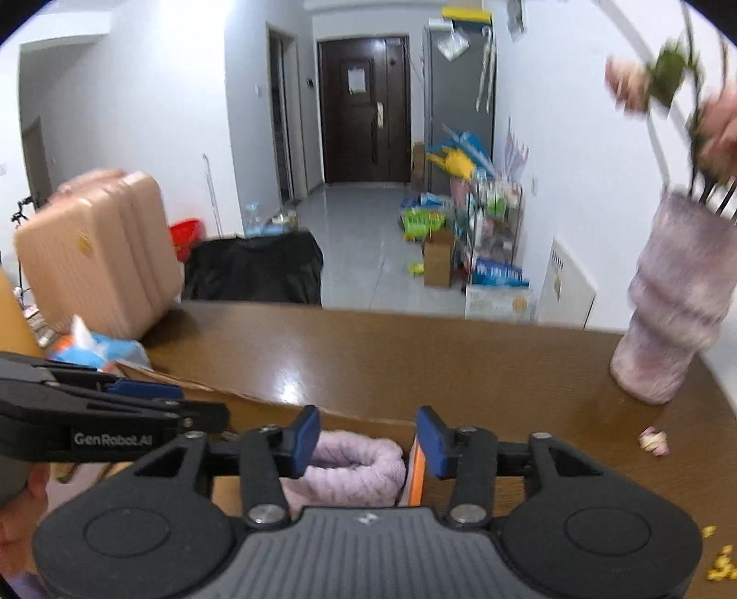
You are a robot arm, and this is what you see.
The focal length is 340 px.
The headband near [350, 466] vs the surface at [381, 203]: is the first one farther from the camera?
No

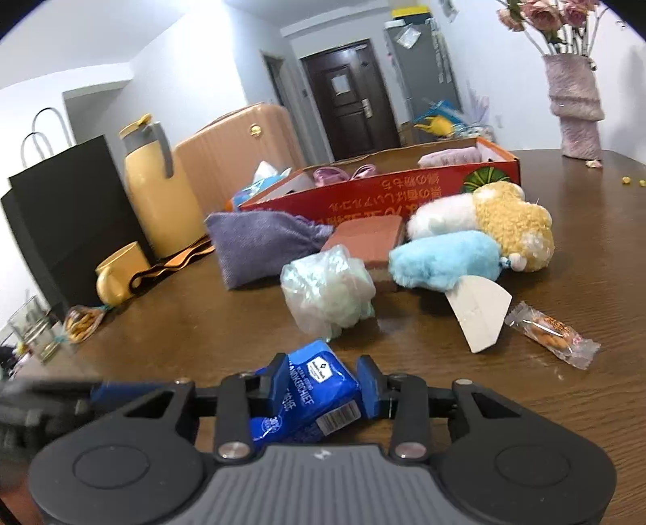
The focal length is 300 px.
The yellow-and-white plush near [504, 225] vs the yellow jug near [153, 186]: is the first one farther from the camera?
No

